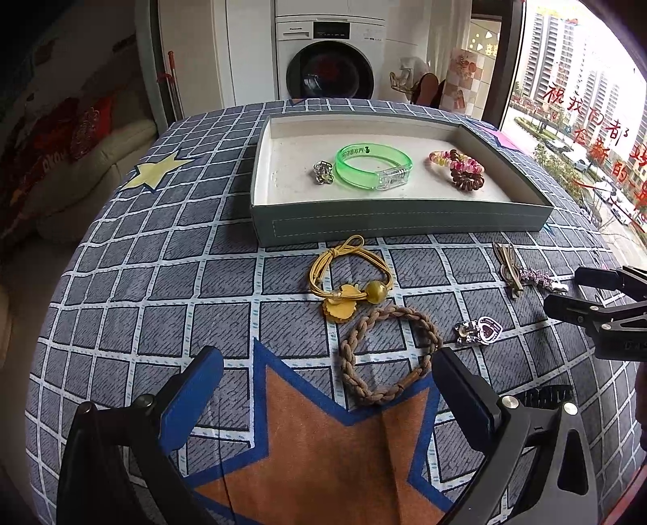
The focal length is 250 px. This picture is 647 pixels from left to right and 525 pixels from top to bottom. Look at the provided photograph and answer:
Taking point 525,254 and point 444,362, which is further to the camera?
point 525,254

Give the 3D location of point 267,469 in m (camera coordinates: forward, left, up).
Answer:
(0.090, 0.028, -0.092)

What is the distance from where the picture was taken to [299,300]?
147 mm

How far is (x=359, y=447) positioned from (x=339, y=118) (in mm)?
344

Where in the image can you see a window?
(586, 121)

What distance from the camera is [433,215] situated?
0.167 m

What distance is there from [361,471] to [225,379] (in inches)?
3.30

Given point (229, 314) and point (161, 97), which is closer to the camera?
point (229, 314)

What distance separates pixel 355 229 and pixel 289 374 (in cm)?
10.4

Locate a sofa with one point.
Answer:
(81, 162)

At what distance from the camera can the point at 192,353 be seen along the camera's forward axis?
124mm

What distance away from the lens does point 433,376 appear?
0.333ft

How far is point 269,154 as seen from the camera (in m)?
0.256

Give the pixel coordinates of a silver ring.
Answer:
[322,173]

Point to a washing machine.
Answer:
(330, 61)

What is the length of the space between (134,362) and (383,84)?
158.6 centimetres

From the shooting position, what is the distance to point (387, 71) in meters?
1.032

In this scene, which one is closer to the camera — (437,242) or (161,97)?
(437,242)

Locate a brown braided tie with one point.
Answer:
(388, 355)

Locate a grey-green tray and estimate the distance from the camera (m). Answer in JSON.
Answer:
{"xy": [396, 224], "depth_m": 0.172}

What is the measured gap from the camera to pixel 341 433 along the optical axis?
0.337 feet

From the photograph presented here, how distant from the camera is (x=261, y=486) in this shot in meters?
0.084

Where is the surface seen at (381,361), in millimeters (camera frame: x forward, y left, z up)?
(125, -30, -45)
